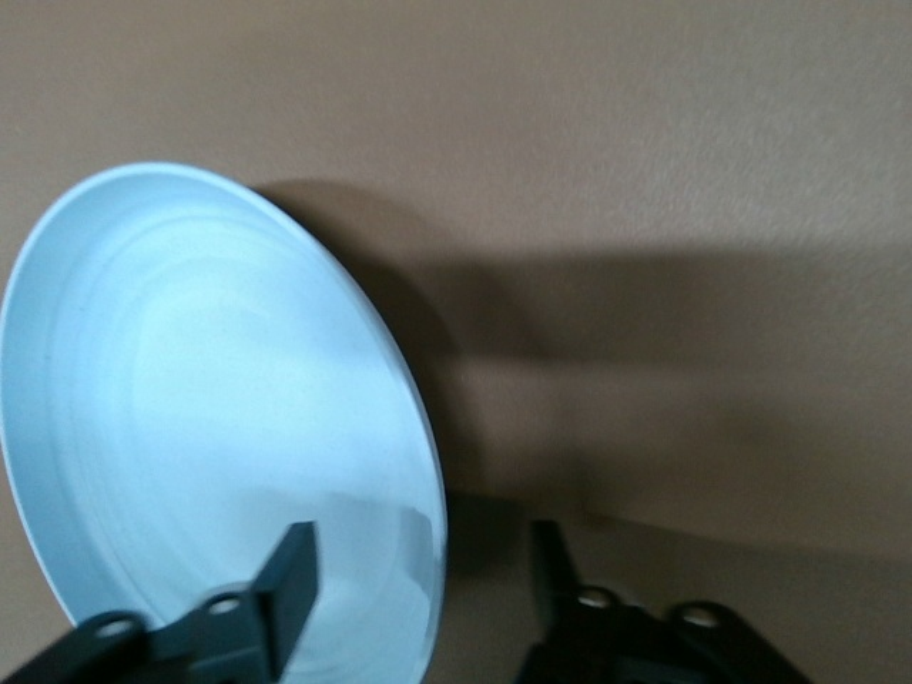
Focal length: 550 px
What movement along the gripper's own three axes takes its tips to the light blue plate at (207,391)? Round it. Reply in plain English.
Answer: Travel 3 in left, 1 in up and 2 in forward.
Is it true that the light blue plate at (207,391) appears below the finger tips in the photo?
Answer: No.
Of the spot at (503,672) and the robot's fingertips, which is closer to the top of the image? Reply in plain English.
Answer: The robot's fingertips are closer to the top edge than the spot at (503,672).
